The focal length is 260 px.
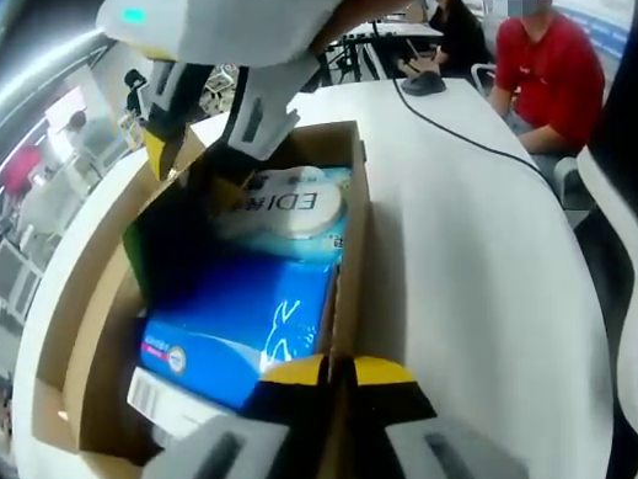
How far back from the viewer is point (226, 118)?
0.568 m

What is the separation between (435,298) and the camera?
0.182 meters

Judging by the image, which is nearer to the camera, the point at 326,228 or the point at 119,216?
the point at 326,228

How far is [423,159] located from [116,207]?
398 mm

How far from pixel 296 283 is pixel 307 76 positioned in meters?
0.112

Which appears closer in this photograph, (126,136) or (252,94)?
(252,94)

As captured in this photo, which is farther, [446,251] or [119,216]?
[119,216]

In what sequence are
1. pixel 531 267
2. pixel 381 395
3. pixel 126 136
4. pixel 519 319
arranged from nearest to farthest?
pixel 381 395 → pixel 519 319 → pixel 531 267 → pixel 126 136

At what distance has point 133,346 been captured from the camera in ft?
0.470

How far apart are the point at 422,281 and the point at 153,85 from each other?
0.235 meters

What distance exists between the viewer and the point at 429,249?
210mm

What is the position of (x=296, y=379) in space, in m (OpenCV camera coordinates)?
(-0.008, 0.049, 0.082)

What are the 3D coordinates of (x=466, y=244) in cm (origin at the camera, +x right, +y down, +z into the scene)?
(12.9, 0.4, 20.2)

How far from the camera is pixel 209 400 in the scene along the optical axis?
0.115 m

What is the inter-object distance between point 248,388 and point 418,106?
45.0cm

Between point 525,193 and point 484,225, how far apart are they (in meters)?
0.079

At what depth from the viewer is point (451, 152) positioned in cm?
28.3

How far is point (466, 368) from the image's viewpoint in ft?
0.466

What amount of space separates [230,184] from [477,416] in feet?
0.738

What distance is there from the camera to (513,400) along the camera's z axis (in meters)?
0.114

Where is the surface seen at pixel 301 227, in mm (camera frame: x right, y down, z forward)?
(-12, -8, 174)

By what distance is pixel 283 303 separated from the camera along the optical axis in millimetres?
144

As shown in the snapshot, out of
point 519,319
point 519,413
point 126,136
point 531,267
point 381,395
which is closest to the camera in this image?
point 381,395
